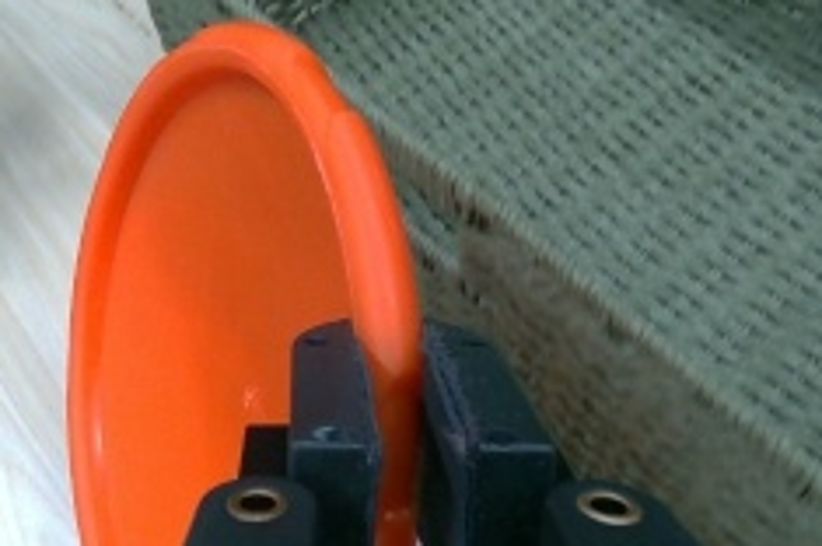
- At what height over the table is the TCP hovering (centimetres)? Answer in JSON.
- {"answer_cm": 19.9}
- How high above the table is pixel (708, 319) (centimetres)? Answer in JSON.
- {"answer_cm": 0.0}
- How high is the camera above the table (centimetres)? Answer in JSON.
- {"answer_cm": 30.0}
